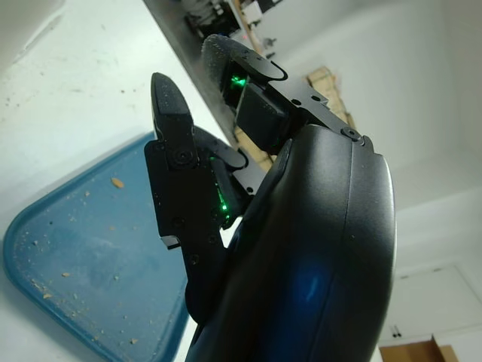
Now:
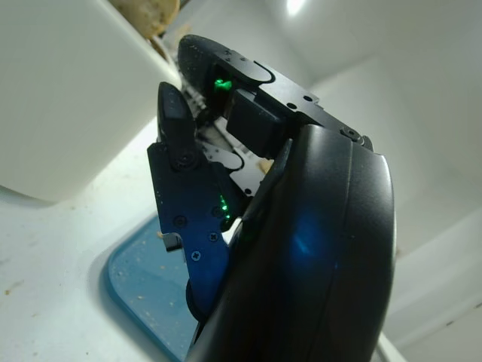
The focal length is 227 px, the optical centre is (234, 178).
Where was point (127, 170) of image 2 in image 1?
[79, 80]
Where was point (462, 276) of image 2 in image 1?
[431, 242]
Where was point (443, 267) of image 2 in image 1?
[416, 230]
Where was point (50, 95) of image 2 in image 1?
out of view
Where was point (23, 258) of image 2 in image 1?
out of view
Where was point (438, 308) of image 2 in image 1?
[398, 263]
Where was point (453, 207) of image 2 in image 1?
[450, 180]
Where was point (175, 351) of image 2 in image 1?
[110, 339]
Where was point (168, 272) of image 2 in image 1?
[120, 234]
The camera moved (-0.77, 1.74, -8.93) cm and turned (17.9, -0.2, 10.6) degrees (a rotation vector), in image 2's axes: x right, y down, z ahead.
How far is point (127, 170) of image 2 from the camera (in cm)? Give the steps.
Match in image 1: (79, 80)
Lens distortion: small
Corrected for the turn = (79, 80) rotated by (-17.9, 0.2, -10.6) degrees = (81, 183)
Parallax in x = 81 - 127 = -46 px
Pixels from centre = 81 - 234 = -153 px
Depth = (focal length * move right - pixels from centre * move ahead) / parallax = (227 * (-0.77) - (-153) * (-8.93)) / (-46) = (-174.79 - 1366.29) / (-46) = -1541.08 / (-46) = 33.5 cm
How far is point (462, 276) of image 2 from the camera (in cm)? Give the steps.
Match in image 1: (431, 242)
Lens distortion: too large to triangulate
Estimated depth: about 303.8 cm
